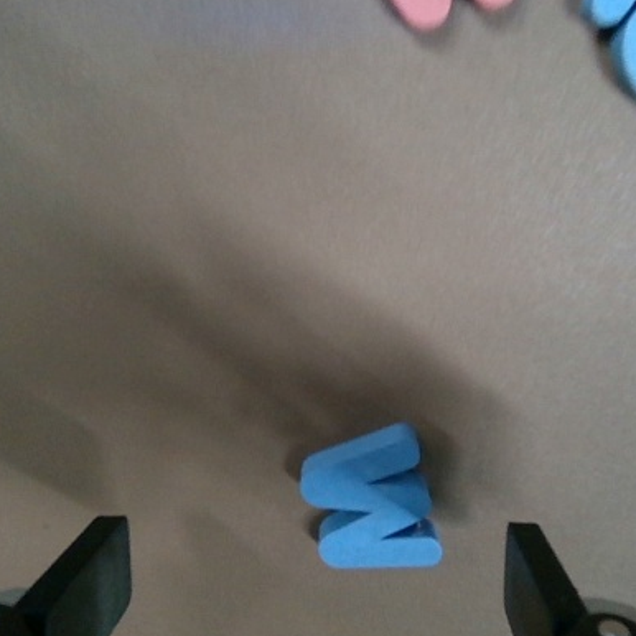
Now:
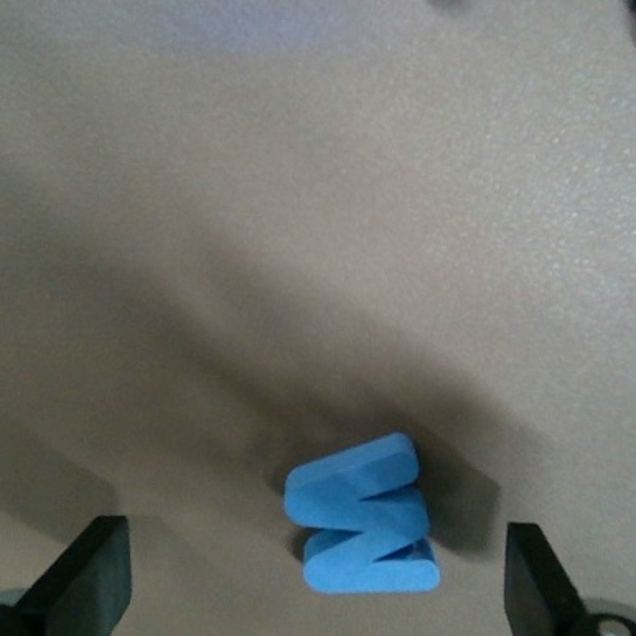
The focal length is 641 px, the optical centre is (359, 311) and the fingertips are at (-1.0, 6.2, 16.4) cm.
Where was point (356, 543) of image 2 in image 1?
[365, 523]
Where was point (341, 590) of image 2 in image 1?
[353, 566]
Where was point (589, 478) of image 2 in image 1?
[577, 463]
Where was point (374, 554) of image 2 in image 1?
[382, 532]
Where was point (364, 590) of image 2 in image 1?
[374, 566]
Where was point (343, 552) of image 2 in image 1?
[353, 531]
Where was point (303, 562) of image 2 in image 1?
[318, 540]
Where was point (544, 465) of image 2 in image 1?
[535, 451]
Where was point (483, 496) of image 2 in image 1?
[480, 479]
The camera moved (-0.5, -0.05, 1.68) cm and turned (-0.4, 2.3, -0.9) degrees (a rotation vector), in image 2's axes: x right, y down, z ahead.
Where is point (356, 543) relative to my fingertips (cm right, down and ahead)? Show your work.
In image 1: (365, 523)
Lens distortion: small
Corrected for the turn = (365, 523) rotated by (0.4, -2.3, 0.9) degrees = (336, 518)
Shift in y = 518 - 543 = -25 px
Pixels from centre = 518 - 311 = 207 px
Depth = (focal length × move down - pixels from centre × move ahead) / shift = (641 × (-0.05) - 207 × 1.68) / (-25) = (-32.05 - 347.76) / (-25) = -379.81 / (-25) = 15.2 cm
Right of the camera = (x - centre x) × depth / focal length = (356 - 359) × 15.2 / 641 = -0.1 cm
Down from the camera = (y - centre y) × depth / focal length = (543 - 311) × 15.2 / 641 = 5.5 cm
Offset = (right, down, depth) - fingertips = (-0.1, 5.5, 15.2) - (-1.0, 6.2, 16.4) = (0.9, -0.7, -1.2) cm
Between the fingers? yes
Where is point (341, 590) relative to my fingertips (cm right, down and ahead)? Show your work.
In image 1: (353, 566)
Lens distortion: small
Corrected for the turn = (353, 566) rotated by (0.4, -2.3, 0.9) degrees = (323, 561)
Shift in y = 561 - 590 = -29 px
Pixels from centre = 561 - 311 = 250 px
Depth = (focal length × move down - pixels from centre × move ahead) / shift = (641 × (-0.05) - 250 × 1.68) / (-29) = (-32.05 - 420) / (-29) = -452.05 / (-29) = 15.6 cm
Right of the camera = (x - centre x) × depth / focal length = (341 - 359) × 15.6 / 641 = -0.4 cm
Down from the camera = (y - centre y) × depth / focal length = (590 - 311) × 15.6 / 641 = 6.8 cm
Offset = (right, down, depth) - fingertips = (-0.4, 6.8, 15.6) - (-1.0, 6.2, 16.4) = (0.6, 0.6, -0.8) cm
Between the fingers? yes
